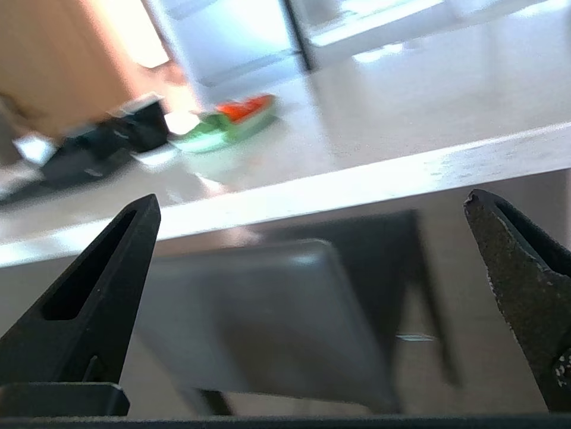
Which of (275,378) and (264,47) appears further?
(264,47)

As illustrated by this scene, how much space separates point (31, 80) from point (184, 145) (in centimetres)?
272.8

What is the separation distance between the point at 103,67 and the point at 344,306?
351.4 centimetres

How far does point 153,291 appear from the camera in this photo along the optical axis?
0.510 metres

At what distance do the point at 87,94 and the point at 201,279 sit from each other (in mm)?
3163

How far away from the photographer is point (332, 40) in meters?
2.062

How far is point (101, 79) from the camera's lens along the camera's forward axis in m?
3.206

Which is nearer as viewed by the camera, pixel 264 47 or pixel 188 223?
pixel 188 223

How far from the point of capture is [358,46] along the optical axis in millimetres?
2035

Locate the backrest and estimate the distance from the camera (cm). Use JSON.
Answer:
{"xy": [255, 316], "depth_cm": 46.9}

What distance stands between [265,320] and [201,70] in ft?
6.911

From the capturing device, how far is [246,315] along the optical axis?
474 millimetres

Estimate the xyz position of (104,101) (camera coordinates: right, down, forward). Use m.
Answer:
(-1.502, -0.940, 3.192)

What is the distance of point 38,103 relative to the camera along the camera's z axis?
105.41 inches

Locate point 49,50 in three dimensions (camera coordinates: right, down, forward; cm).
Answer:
(-173.8, -120.5, 281.7)

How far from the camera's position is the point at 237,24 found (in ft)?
6.751

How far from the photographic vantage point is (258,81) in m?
2.208

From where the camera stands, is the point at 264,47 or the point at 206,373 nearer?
the point at 206,373
